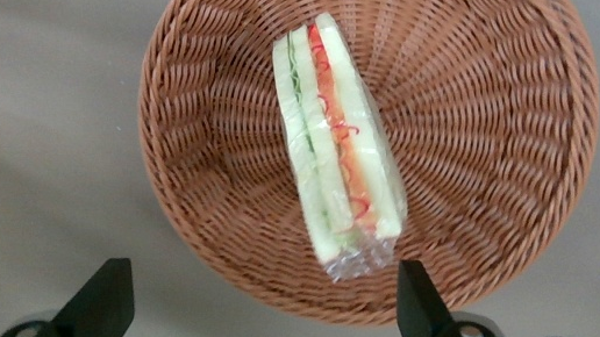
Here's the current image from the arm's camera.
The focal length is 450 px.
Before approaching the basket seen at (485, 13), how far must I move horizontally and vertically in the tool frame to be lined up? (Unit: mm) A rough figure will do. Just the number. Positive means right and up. 134, 101
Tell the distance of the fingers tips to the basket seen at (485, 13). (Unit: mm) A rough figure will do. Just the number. 224
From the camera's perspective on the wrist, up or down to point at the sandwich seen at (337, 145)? up
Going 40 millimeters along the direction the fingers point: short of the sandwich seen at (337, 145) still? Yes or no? yes
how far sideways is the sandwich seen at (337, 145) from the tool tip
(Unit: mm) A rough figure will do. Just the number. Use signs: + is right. 32
